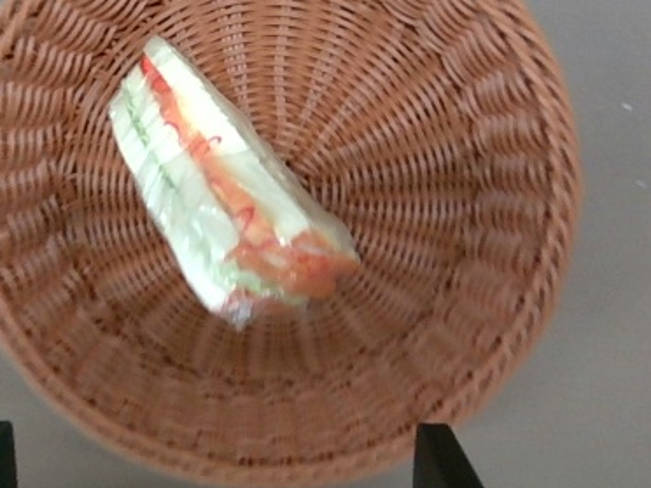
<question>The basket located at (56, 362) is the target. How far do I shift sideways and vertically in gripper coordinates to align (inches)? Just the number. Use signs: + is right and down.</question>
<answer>-3.7, 2.0</answer>
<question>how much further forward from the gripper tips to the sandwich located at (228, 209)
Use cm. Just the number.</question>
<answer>9.7</answer>
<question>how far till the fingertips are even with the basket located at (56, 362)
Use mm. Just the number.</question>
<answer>172</answer>
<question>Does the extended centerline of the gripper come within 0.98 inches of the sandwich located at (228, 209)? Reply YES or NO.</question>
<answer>NO</answer>
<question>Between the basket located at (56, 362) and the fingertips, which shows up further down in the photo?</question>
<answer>the fingertips</answer>
